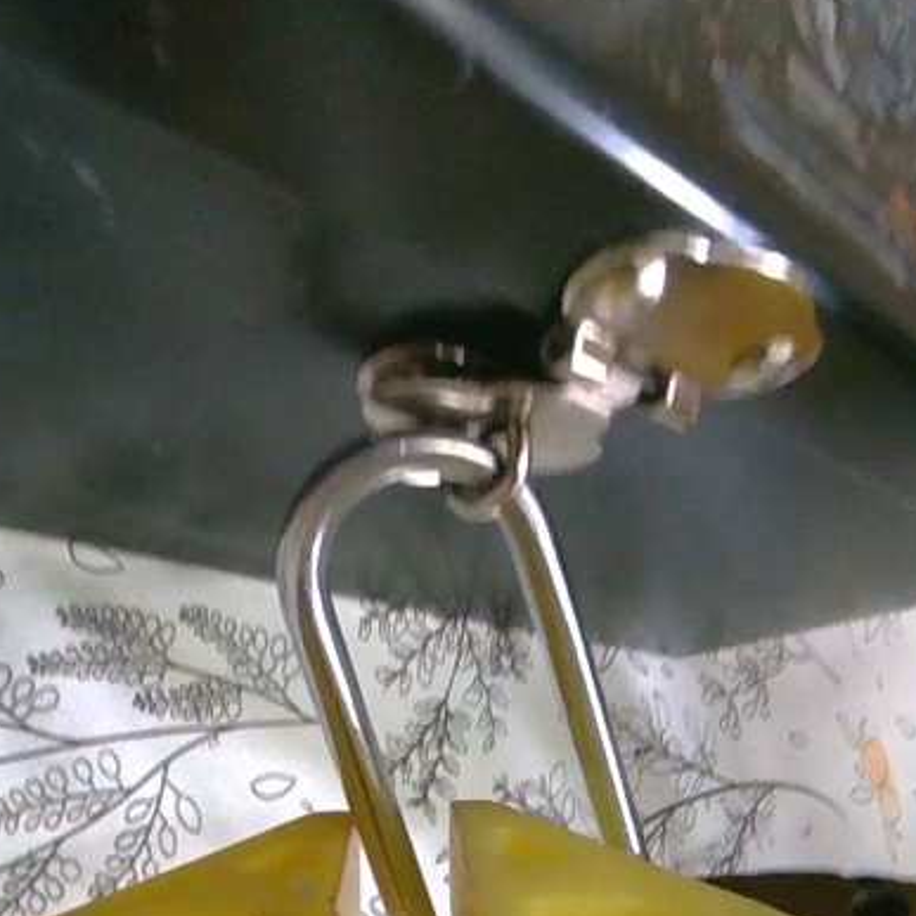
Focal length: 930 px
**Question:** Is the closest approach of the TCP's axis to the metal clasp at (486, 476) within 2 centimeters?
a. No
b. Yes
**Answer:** a. No

